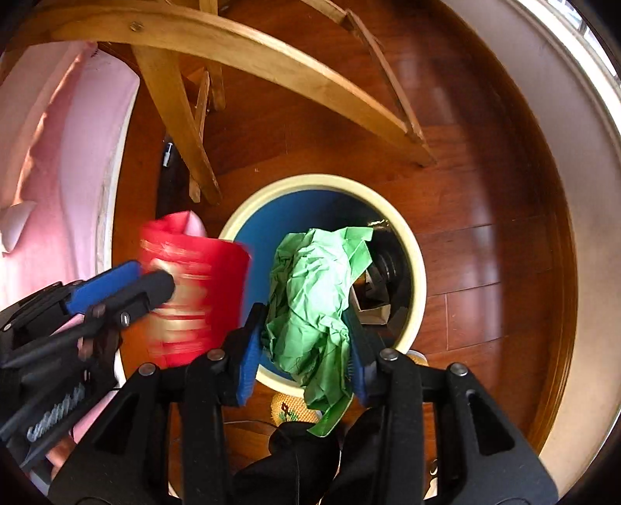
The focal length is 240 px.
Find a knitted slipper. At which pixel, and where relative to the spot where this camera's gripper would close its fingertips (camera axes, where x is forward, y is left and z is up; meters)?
(287, 412), offset (0.307, 0.036, -0.336)

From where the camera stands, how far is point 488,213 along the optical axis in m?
0.40

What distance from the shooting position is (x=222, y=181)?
62.7 centimetres

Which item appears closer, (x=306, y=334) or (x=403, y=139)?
(x=306, y=334)

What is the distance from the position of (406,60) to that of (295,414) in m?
0.95

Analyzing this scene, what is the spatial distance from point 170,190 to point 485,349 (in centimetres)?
99.3

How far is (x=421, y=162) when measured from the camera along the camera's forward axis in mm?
433

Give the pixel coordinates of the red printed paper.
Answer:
(202, 280)

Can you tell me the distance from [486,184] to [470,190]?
48 mm

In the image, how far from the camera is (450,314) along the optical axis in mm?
416

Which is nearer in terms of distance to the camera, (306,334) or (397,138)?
(306,334)

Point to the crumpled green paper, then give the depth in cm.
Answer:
(314,280), 9.6 cm

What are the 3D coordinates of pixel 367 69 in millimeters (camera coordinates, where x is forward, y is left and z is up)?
(522, -180, 492)

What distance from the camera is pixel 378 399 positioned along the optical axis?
0.209ft

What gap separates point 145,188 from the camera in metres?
0.45

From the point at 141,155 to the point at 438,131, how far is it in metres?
0.69

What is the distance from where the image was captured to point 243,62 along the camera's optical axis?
0.16m

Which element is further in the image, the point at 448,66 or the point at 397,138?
the point at 448,66

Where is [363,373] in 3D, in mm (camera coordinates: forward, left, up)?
(68, -20, -42)

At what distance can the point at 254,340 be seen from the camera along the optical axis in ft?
0.30
